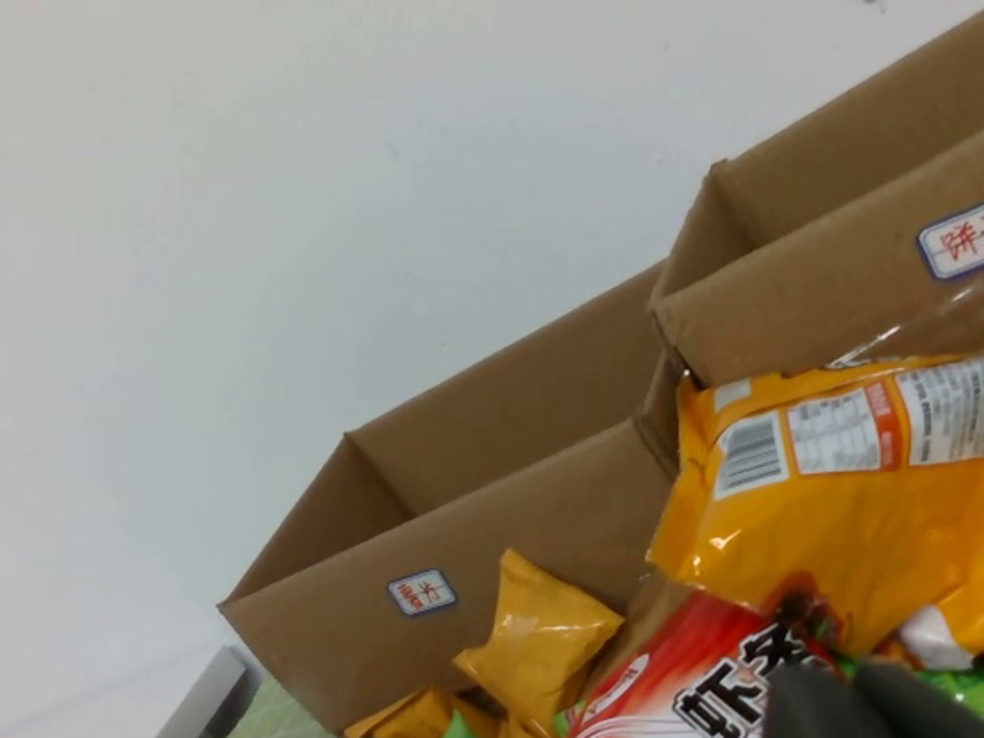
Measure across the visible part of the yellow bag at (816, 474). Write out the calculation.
Real size ~ 10.0 cm
Endpoints: (816, 372), (816, 635)
Size in the image = 635 - 372 = 263 px
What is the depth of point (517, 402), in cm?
76.0
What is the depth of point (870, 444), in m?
0.362
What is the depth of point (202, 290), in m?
0.820
